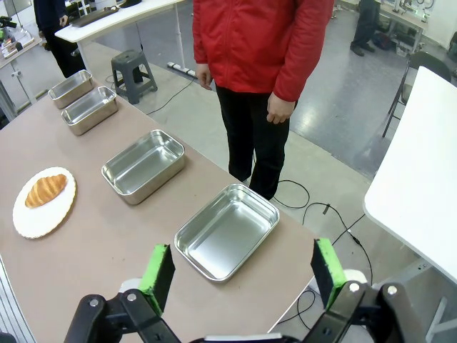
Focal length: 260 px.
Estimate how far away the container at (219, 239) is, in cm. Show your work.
Actual span ≈ 18.6 cm
Edges: (194, 266), (258, 195)
Apparent span = √((258 - 194)² + (266 - 195)²) = 96 px
Depth = focal length × actual span / apparent span = 260 × 18.6 / 96 = 50.4 cm
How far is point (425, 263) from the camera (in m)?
0.546
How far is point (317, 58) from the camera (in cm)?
67.8
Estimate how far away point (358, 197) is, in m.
1.562
